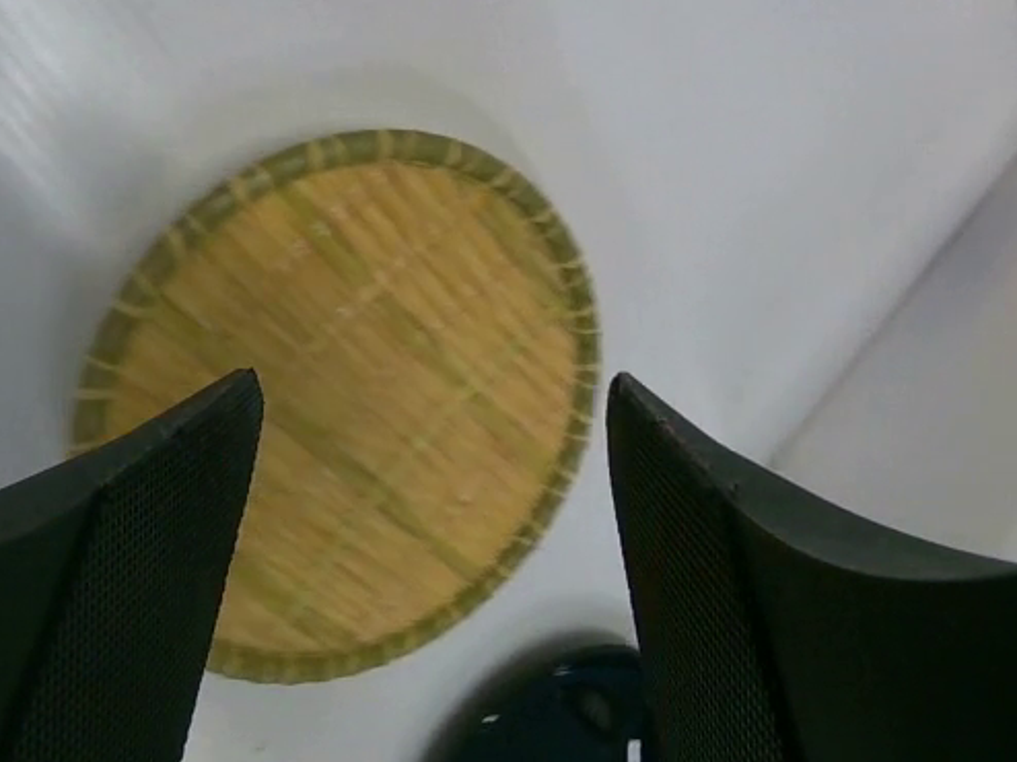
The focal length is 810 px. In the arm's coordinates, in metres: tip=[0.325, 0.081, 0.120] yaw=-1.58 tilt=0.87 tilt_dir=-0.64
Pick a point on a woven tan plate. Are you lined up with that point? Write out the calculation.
Woven tan plate: pixel (404, 295)
Spot straight below the gripper: (246, 292)
Offset right in the picture ≈ 0.053 m
Offset up in the picture ≈ -0.008 m
Picture right, in the arm's axes = (cos(yaw), sin(yaw)) = (cos(-1.58), sin(-1.58)) = (-0.009, -1.000)
Picture up, in the arm's axes = (-sin(yaw), cos(yaw)) = (1.000, -0.009)
Move = offset right * picture right + offset up * picture up = 0.053 * (-0.009, -1.000) + (-0.008) * (1.000, -0.009) = (-0.008, -0.053) m
Target = tip + move = (0.325, 0.081) + (-0.008, -0.053) = (0.317, 0.028) m
Length of the move = sqrt((-0.008)^2 + (-0.053)^2) = 0.054 m
Lined up (within 0.02 m)? 0.054 >= 0.02, so no
